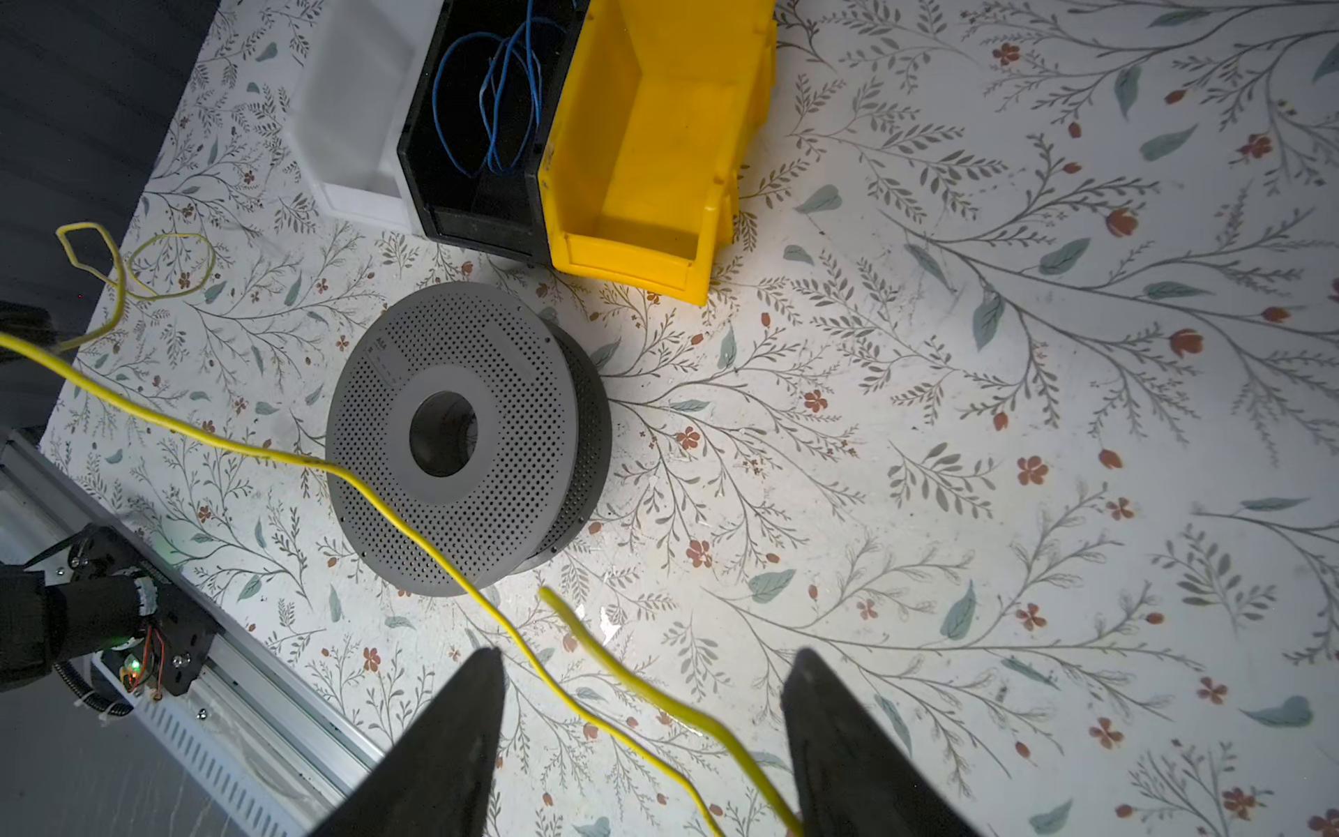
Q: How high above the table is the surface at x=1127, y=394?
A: 0.0 in.
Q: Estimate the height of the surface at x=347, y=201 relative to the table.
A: 1.5 in.
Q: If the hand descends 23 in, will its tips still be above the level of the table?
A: No.
